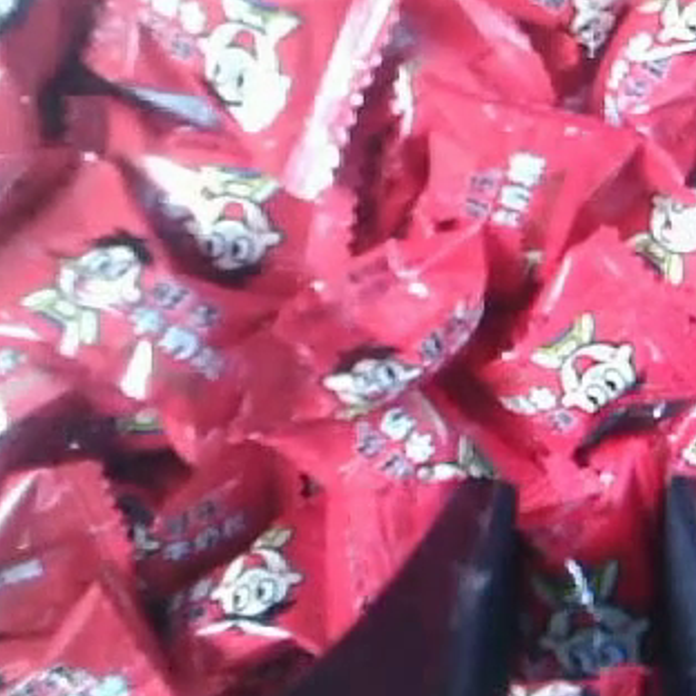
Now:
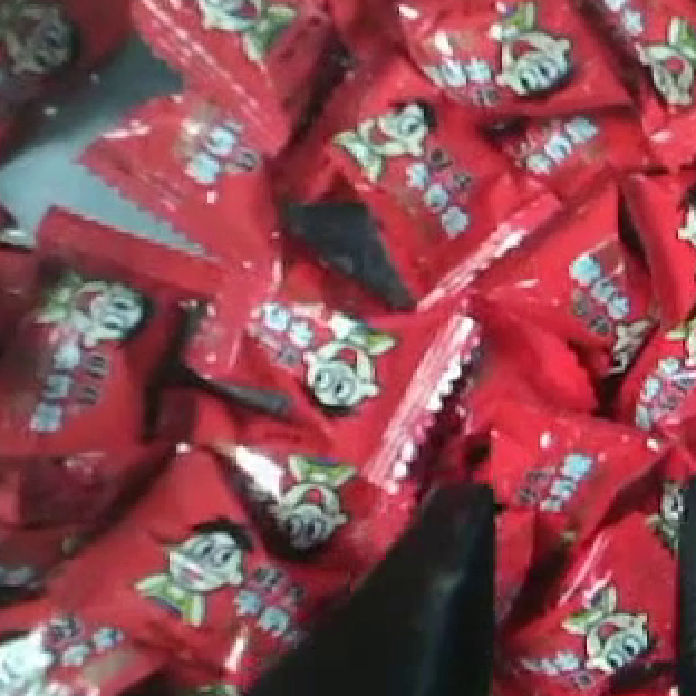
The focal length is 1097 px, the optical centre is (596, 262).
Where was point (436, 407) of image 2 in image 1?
[357, 101]
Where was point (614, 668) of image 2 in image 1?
[595, 404]
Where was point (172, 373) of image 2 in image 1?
[74, 76]
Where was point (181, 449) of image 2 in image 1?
[85, 159]
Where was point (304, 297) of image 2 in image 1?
out of view
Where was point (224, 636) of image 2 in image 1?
[120, 356]
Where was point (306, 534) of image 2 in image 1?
[231, 254]
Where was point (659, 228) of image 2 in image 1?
out of view
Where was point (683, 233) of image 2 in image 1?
out of view
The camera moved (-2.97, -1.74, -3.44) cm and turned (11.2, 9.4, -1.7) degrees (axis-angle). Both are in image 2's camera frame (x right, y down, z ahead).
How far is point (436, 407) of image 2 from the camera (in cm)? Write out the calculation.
Same point in image 1: (357, 101)
Lens distortion: small
Corrected for the turn = (357, 101) rotated by (-11.2, -9.4, 1.7) degrees = (165, 304)
Shift in x = 165 − 436 = -271 px
Pixels from centre = 165 − 596 = -431 px
Depth = (focal length × move right − pixels from centre × move ahead) ÷ shift = (1097 × (-2.97) − (-431) × (-3.44)) ÷ (-271) = (-3258.09 − 1482.64) ÷ (-271) = -4740.73 ÷ (-271) = 17.5 cm
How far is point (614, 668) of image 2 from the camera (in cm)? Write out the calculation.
Same point in image 1: (595, 404)
Lens distortion: small
Corrected for the turn = (595, 404) rotated by (-11.2, -9.4, 1.7) degrees = (401, 632)
Shift in x = 401 − 614 = -213 px
Pixels from centre = 401 − 596 = -195 px
Depth = (focal length × move right − pixels from centre × move ahead) ÷ shift = (1097 × (-2.97) − (-195) × (-3.44)) ÷ (-213) = (-3258.09 − 670.8) ÷ (-213) = -3928.89 ÷ (-213) = 18.4 cm
